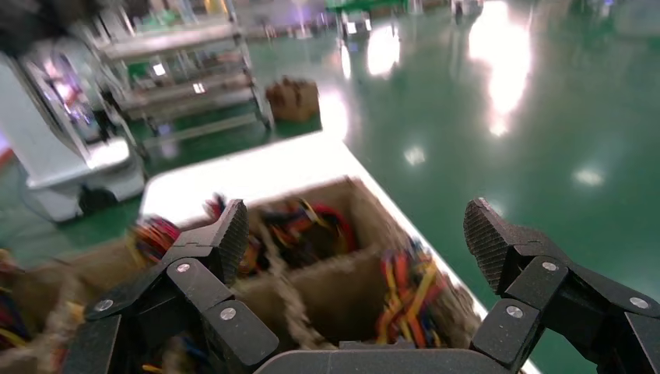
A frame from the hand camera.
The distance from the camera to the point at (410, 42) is 485.5 centimeters.
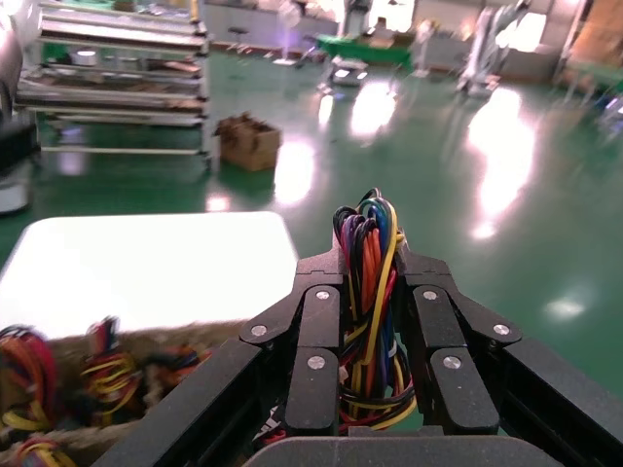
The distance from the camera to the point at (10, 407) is 36.5 centimeters.
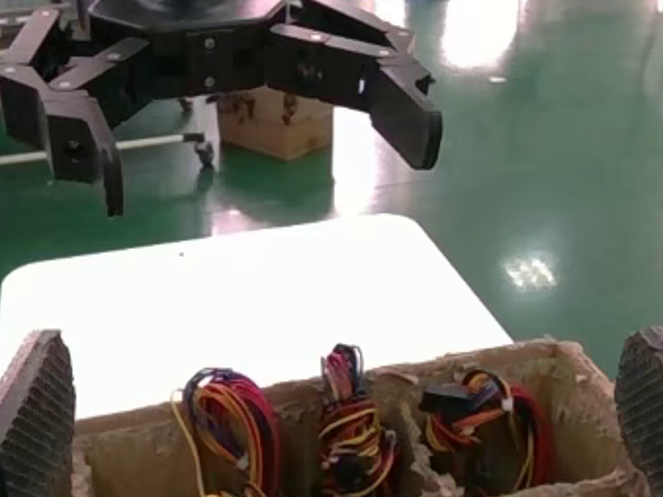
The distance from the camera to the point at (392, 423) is 48.1 centimeters.
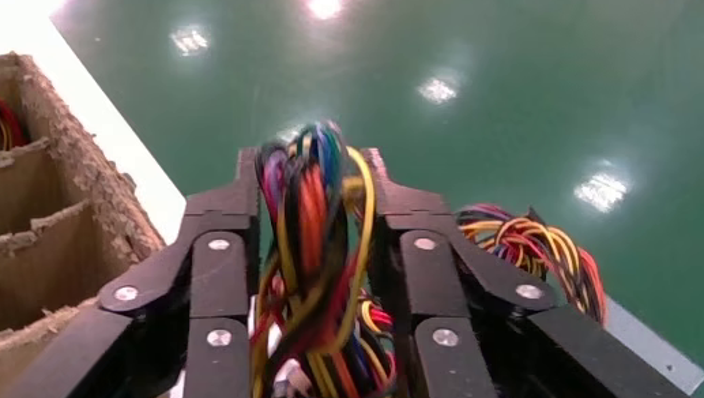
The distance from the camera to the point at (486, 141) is 227.6 centimeters.
